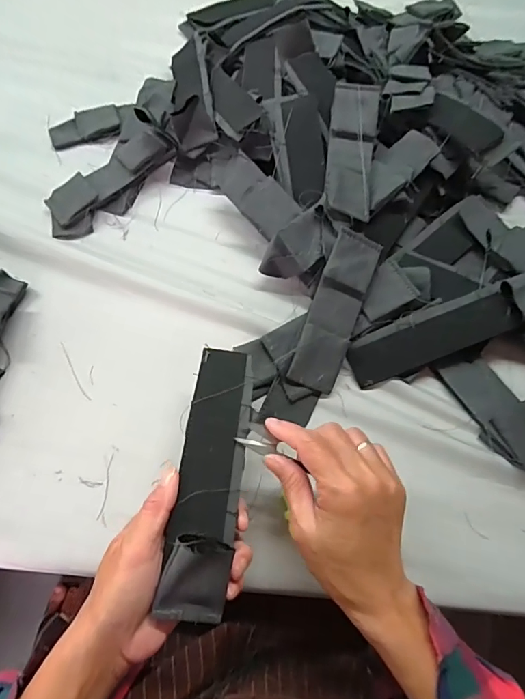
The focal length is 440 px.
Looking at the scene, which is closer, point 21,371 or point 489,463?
point 489,463

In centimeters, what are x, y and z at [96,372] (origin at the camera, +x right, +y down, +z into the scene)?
(-16.0, 2.2, 42.5)

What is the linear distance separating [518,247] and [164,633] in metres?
0.461

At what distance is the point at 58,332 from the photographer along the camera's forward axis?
436 millimetres

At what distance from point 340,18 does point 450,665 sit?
2.389 ft

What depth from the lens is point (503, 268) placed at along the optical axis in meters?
0.438

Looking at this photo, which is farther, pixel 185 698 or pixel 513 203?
pixel 513 203

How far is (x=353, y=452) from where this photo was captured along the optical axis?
0.301 m

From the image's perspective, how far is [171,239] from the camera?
48.6 cm

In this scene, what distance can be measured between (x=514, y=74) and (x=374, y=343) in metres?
0.404

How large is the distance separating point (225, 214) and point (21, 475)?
333 mm

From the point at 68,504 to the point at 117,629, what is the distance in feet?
0.426

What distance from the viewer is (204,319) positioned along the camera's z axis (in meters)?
0.444

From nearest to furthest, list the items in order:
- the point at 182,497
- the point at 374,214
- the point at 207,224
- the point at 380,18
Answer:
1. the point at 182,497
2. the point at 374,214
3. the point at 207,224
4. the point at 380,18

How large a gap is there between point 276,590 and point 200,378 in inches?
7.03

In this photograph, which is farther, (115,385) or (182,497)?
(115,385)

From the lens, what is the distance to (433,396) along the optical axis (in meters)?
0.411

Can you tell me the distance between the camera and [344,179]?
438 mm

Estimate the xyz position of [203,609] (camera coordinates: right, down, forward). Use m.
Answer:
(-0.039, 0.171, 0.289)

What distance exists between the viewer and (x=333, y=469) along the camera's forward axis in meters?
0.285

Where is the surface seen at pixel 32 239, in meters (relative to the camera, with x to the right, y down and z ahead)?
(-0.251, -0.120, 0.481)

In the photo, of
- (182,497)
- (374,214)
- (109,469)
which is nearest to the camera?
(182,497)

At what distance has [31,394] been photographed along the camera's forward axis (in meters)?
0.413
